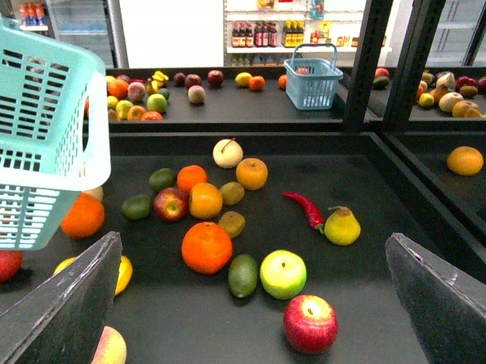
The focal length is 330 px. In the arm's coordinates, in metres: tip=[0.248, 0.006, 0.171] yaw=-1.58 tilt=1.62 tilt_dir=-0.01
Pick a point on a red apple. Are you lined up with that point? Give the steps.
Red apple: at (311, 325)
Going straight down, the gripper lands: below the picture
Offset right in the picture ~ 0.110 m
Offset up in the picture ~ 0.238 m
Picture right, in the arm's axes = (cos(yaw), sin(yaw)) = (cos(-1.58), sin(-1.58)) = (-0.009, -1.000)
Picture up, in the arm's axes = (-sin(yaw), cos(yaw)) = (1.000, -0.009)
Move = offset right * picture right + offset up * picture up = 0.110 * (-0.009, -1.000) + 0.238 * (1.000, -0.009) = (0.237, -0.112) m
New position = tip + move = (0.248, 0.006) + (0.237, -0.112) = (0.485, -0.106) m
Length of the move = sqrt(0.237**2 + (-0.112)**2) = 0.262 m
Lined up (within 0.02 m)? 0.262 >= 0.02, so no
